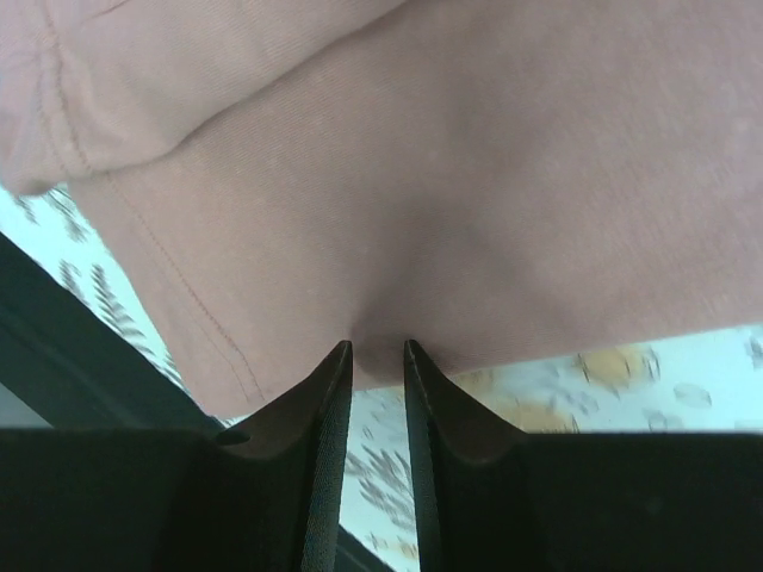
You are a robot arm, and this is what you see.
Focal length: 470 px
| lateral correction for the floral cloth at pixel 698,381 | right |
